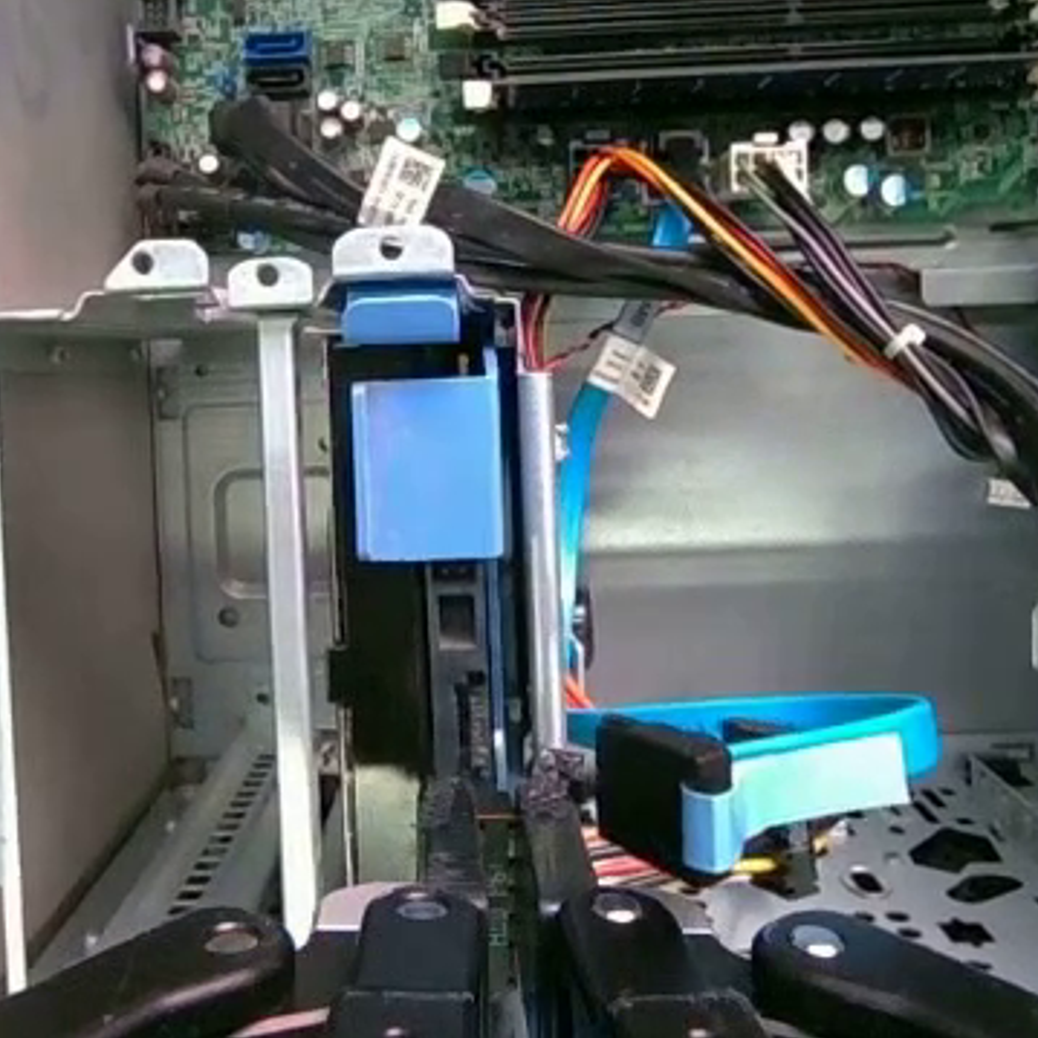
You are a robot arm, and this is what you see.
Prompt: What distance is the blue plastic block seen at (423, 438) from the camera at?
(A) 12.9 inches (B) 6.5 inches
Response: B

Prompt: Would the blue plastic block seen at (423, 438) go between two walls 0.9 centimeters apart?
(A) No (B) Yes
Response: A

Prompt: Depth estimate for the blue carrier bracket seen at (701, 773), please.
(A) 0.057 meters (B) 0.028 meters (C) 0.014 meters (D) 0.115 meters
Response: D

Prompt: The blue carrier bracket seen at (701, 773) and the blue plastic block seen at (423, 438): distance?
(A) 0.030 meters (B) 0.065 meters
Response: B

